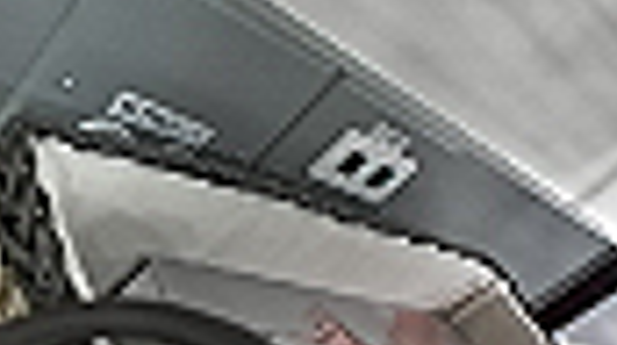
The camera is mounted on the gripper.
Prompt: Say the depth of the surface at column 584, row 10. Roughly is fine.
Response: Roughly 440 mm.

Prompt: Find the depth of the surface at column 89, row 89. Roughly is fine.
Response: Roughly 242 mm.

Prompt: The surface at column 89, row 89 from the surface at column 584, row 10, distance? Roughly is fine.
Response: Roughly 329 mm.

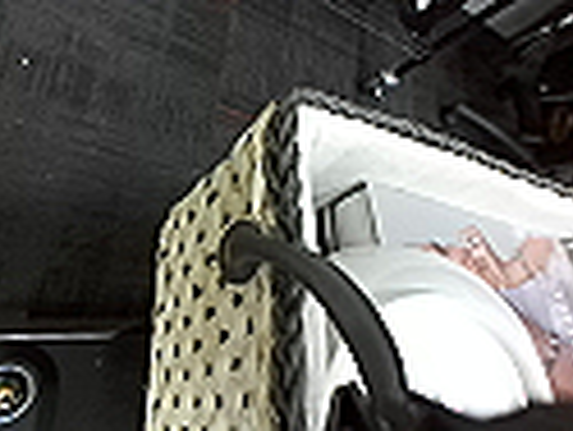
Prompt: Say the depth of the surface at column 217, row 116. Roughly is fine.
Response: Roughly 928 mm.

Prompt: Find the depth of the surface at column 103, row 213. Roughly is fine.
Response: Roughly 757 mm.

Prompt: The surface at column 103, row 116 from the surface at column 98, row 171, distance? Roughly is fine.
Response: Roughly 111 mm.

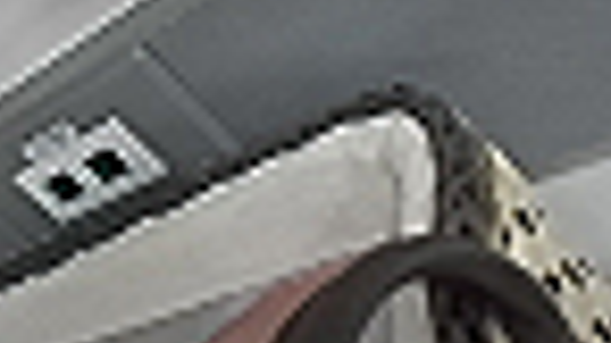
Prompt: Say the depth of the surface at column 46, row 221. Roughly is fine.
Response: Roughly 326 mm.

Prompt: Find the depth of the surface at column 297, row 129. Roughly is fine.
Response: Roughly 252 mm.

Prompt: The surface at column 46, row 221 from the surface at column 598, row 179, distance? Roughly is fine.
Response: Roughly 241 mm.

